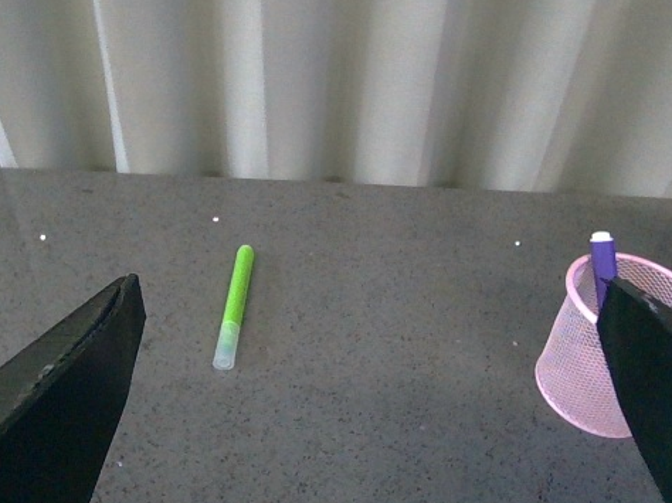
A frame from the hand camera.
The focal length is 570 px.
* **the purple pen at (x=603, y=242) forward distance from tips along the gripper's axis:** 23 centimeters
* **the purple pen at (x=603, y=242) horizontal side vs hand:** Right
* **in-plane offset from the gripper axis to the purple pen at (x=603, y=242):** 19 centimeters right, 16 centimeters down
